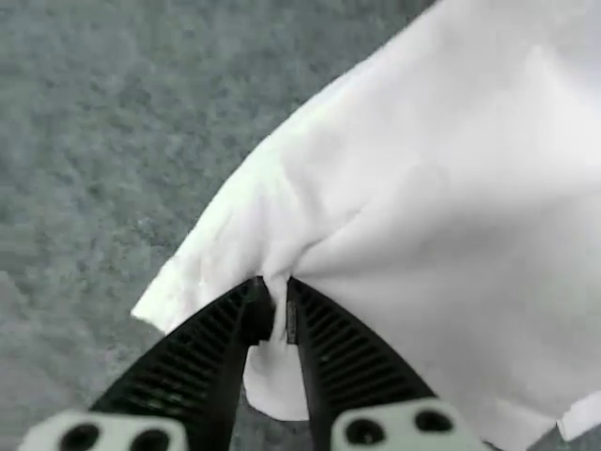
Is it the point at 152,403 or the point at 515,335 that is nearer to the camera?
the point at 152,403

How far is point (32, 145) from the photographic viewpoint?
120mm

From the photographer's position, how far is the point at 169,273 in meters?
0.13

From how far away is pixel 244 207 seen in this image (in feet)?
0.41

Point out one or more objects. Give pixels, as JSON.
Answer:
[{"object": "white shirt", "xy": [423, 179]}]

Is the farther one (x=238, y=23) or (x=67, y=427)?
(x=238, y=23)

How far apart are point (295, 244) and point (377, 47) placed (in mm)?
62

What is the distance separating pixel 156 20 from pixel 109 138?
0.115 feet

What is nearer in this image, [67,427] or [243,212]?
[67,427]

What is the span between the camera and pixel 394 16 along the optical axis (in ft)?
0.40

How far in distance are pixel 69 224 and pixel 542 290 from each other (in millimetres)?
144

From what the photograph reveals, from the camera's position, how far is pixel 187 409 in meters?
0.08

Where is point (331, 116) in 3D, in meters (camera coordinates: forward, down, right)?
(0.118, -0.029, 0.012)

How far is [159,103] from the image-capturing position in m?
0.12

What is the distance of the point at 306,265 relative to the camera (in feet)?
0.42

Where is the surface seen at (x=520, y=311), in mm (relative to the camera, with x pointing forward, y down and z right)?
(135, 29, 73)

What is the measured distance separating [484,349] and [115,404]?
0.11 m

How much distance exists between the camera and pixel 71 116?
0.394ft
